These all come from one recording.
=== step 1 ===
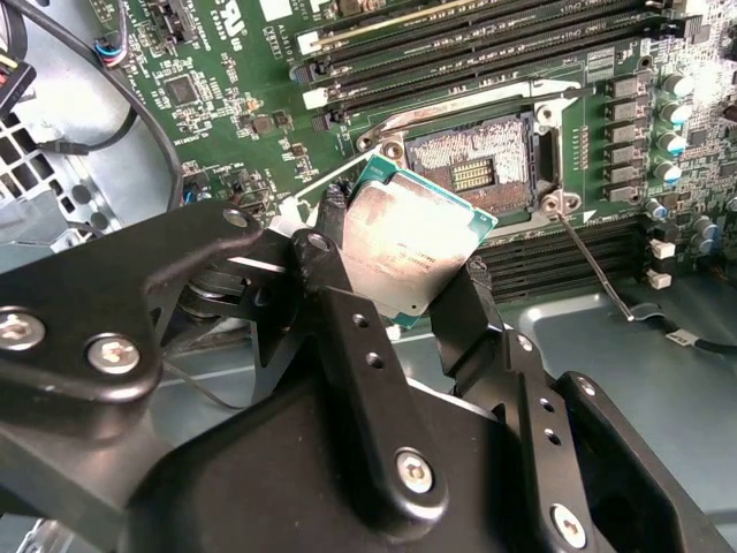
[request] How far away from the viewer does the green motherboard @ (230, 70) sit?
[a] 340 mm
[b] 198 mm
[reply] b
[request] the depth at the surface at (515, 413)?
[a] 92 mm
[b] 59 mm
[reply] a
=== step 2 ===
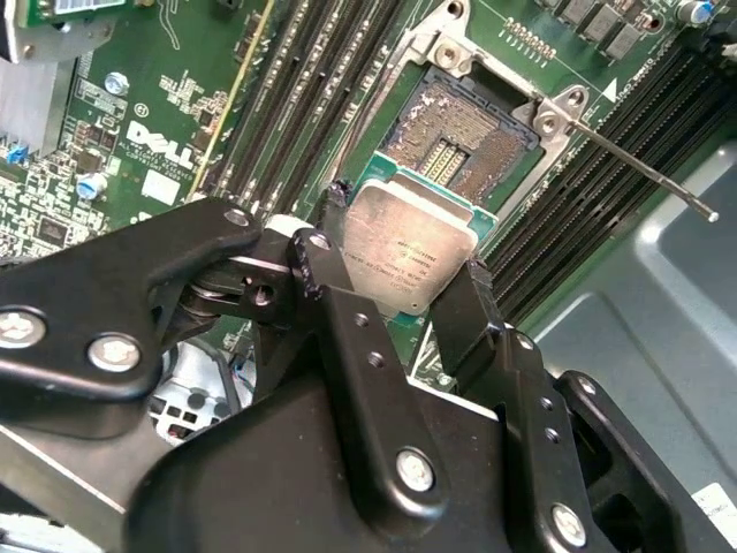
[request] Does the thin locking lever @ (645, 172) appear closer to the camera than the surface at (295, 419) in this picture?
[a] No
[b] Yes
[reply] a
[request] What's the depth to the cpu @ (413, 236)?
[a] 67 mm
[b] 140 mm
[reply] b
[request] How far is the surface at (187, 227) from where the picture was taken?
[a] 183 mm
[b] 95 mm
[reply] b
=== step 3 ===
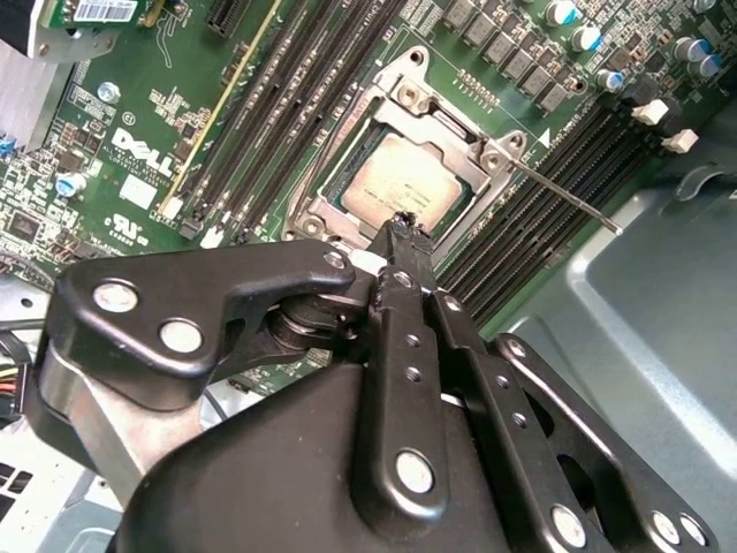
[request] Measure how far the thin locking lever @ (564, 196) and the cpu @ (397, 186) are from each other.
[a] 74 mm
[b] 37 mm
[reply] a
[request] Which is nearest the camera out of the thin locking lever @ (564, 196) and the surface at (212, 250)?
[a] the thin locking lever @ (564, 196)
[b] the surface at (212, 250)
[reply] b
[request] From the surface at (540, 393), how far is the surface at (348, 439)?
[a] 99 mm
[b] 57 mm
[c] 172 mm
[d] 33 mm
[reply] b
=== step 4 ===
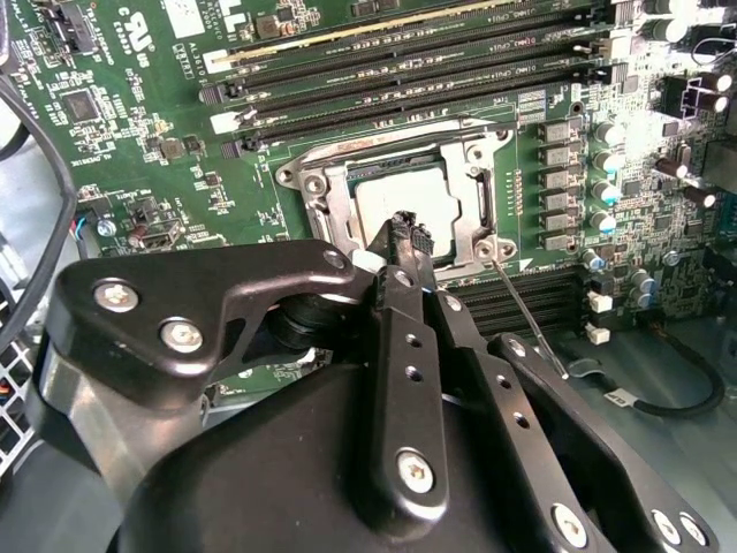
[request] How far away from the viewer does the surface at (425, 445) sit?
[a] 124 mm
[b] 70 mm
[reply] b
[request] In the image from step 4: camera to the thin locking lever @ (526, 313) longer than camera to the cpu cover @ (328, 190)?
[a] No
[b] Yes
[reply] b
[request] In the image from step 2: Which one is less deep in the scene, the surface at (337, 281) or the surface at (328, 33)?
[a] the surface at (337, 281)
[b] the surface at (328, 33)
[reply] a
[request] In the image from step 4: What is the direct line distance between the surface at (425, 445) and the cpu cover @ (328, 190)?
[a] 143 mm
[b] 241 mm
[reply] a
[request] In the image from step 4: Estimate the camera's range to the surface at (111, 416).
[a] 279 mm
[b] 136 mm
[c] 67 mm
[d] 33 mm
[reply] c
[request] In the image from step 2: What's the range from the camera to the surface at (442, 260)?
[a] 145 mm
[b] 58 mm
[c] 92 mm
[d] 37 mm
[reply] a
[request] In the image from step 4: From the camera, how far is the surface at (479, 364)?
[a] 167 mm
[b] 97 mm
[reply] b
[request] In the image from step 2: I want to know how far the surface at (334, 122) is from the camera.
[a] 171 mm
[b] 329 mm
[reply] a
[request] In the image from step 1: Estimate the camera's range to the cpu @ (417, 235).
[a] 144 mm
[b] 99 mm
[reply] a
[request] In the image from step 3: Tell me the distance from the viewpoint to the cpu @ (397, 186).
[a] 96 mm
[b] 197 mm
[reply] b
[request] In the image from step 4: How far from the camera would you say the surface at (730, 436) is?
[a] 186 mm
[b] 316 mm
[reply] a
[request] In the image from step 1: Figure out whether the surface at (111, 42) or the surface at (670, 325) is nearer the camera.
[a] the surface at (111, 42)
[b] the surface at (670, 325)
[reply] a
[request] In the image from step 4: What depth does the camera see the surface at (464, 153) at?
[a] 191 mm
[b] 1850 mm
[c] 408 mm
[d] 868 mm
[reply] a
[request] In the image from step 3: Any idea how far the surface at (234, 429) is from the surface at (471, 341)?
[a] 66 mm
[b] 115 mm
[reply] a
